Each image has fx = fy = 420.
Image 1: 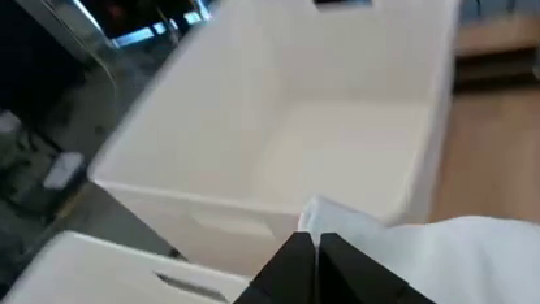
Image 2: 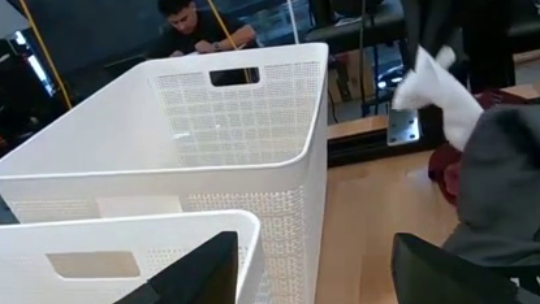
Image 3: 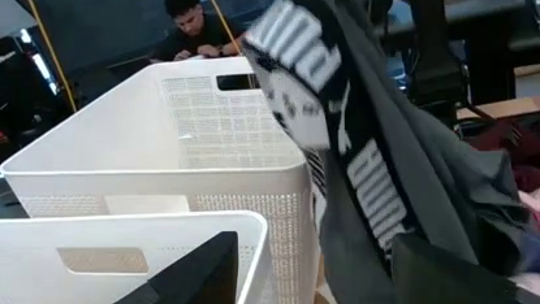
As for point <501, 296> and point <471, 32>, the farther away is point <471, 32>.
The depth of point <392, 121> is 0.6 feet.
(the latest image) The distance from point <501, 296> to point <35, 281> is 1.2 feet.
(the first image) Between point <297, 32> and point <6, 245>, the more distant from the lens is point <6, 245>.
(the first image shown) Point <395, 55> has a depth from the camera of 1.9 feet.
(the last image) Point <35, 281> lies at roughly 1.1 feet from the camera.
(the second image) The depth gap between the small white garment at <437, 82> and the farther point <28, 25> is 10.3 feet.
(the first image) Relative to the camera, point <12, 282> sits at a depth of 8.3 feet.
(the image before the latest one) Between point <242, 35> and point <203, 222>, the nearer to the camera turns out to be point <203, 222>.
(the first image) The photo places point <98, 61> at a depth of 13.1 feet.
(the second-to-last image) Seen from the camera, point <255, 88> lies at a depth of 2.2 feet.
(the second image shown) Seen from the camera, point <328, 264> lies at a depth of 1.7 feet.
